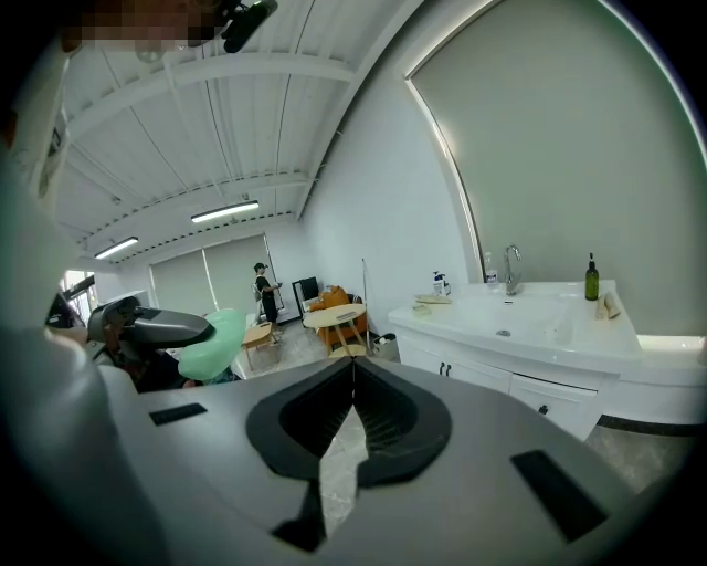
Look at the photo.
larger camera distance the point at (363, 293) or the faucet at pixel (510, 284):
point at (363, 293)
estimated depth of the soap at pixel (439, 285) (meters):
0.97
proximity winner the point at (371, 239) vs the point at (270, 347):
point at (371, 239)
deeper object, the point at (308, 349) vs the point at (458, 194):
point at (308, 349)
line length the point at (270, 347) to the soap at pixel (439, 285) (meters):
2.98
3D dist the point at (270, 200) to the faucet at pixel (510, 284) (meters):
4.04
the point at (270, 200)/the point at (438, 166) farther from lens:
point at (270, 200)
